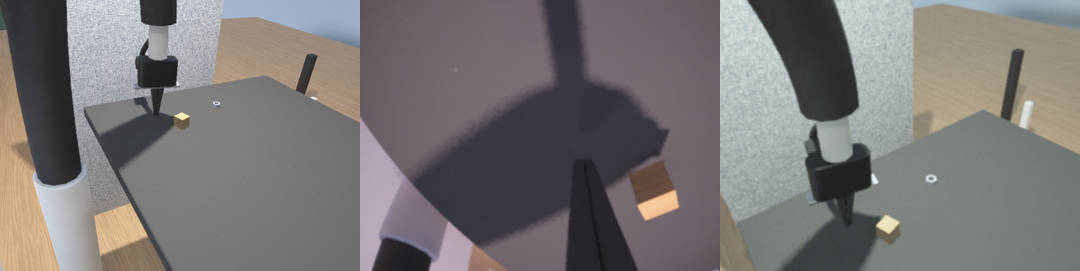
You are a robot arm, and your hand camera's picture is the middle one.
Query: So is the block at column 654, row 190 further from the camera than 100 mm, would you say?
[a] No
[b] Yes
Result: b
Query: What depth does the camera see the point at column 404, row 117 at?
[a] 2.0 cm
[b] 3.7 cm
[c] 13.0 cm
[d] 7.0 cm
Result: c
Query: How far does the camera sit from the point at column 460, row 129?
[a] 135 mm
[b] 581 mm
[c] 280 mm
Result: a
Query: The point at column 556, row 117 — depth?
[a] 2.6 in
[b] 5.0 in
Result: b
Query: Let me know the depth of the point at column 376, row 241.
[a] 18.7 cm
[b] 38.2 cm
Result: b
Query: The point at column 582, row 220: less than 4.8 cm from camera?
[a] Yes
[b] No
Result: b
